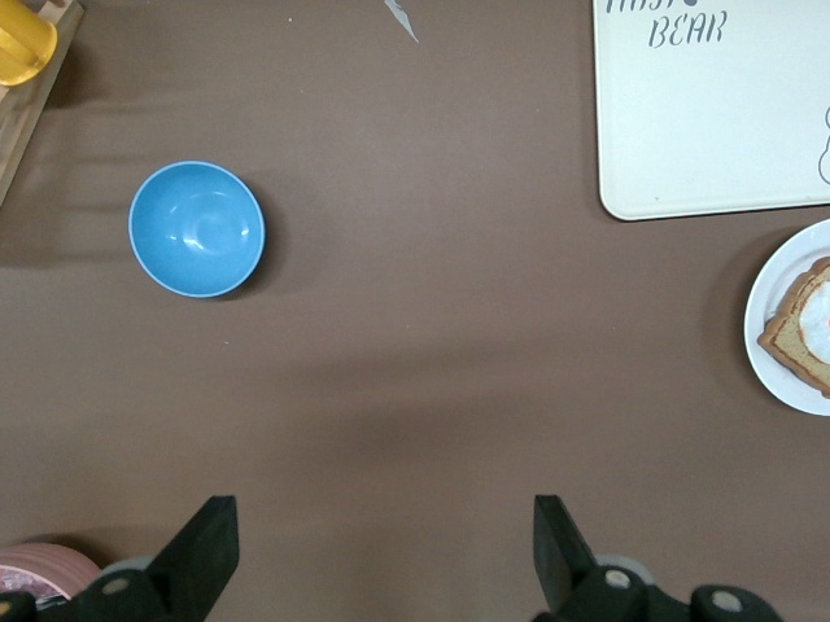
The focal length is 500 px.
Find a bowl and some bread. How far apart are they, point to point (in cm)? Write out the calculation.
Bowl: pixel (197, 226), depth: about 53.4 cm
Bread: pixel (785, 337), depth: about 52.3 cm
Difference across the image: about 63.3 cm
Depth difference = 53.4 - 52.3 = 1.1 cm
Total distance = sqrt(difference across the image^2 + depth difference^2) = sqrt(63.3^2 + 1.1^2) = 63.3 cm
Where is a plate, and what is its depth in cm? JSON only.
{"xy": [808, 245], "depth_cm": 53.3}
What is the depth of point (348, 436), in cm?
57.6
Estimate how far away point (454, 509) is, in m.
0.589
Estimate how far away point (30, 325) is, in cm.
55.5
